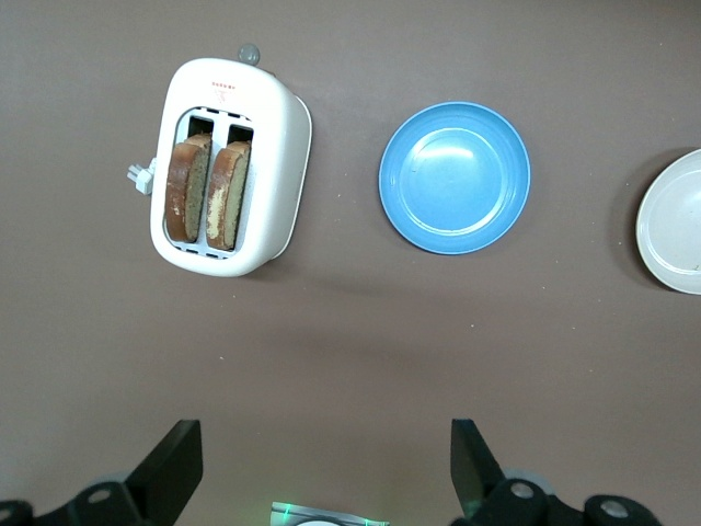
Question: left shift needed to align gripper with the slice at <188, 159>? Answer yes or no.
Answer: yes

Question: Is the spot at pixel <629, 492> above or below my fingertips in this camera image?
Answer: below

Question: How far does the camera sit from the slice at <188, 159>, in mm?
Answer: 375

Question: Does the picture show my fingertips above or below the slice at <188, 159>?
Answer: below

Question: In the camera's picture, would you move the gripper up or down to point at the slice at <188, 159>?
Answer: up

